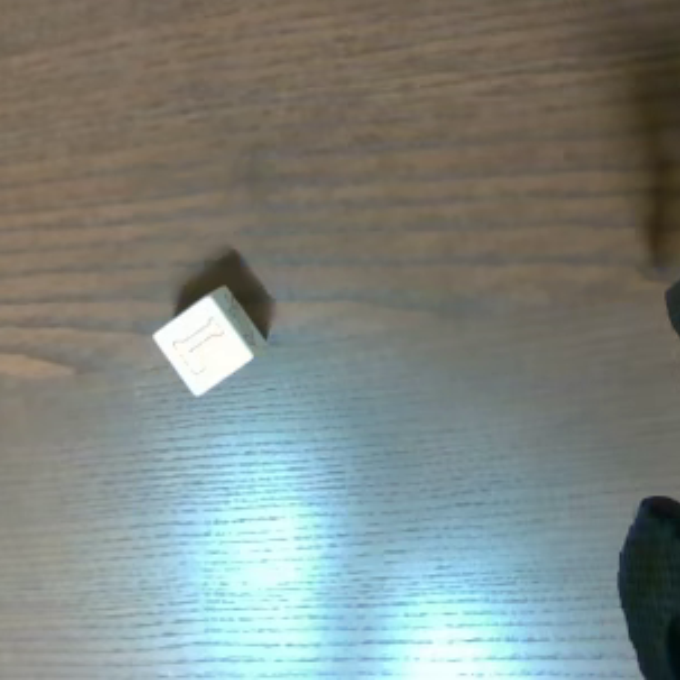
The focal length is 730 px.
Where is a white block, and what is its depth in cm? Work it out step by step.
Location: (209, 342)
Edge pixels: (173, 367), (245, 316)
Size in pixels = √((245 - 173)² + (367 - 316)²) = 88 px
True size ≈ 3.4 cm
Distance = focal length × true size / size in pixels = 730 × 3.4 / 88 = 28.2 cm
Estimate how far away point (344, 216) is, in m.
0.302
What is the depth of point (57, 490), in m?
0.332
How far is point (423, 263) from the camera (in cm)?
29.9
